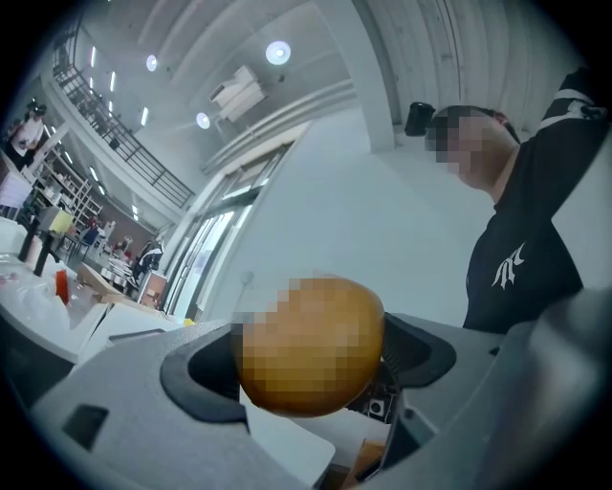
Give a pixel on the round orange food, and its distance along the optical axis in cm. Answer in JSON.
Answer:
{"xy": [307, 346], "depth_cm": 7.3}

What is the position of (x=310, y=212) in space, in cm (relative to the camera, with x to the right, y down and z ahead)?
(1.6, -21.5, 100.3)

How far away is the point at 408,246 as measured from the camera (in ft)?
1.936

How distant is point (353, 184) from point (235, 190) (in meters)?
3.261

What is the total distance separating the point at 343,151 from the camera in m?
1.279

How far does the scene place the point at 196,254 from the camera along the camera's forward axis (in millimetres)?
2229

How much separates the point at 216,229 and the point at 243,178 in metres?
1.995

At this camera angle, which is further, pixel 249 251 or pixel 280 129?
pixel 280 129

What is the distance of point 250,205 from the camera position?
86.45 inches

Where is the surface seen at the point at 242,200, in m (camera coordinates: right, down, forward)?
(-1.117, -0.730, 2.279)

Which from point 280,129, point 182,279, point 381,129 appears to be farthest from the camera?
point 280,129

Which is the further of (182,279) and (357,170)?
(182,279)

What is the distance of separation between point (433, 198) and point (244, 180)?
155.69 inches

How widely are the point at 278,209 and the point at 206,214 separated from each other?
283.7cm

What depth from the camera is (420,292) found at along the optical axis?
475 mm

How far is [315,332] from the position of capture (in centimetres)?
7.6

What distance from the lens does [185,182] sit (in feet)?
12.905

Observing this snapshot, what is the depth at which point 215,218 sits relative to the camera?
2641 millimetres
